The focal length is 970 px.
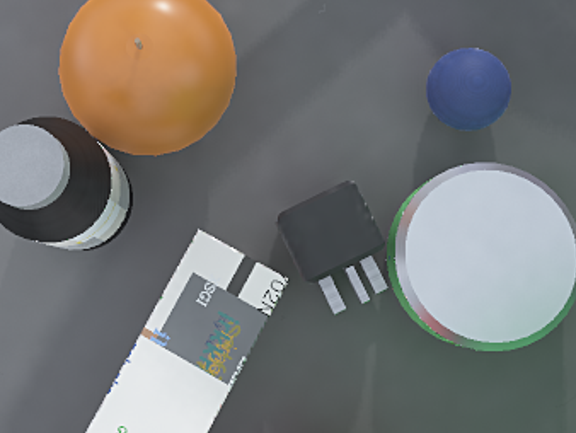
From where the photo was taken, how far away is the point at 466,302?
1.466 feet

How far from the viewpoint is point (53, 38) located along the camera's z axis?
19.01 inches

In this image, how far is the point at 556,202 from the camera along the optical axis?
17.83 inches

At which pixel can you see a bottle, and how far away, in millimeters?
(55,184), 346 millimeters

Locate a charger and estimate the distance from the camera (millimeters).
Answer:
[334, 241], 446 millimeters

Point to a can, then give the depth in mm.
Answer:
[484,258], 449 mm

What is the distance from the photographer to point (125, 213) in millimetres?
459

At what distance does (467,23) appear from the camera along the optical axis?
1.618 ft
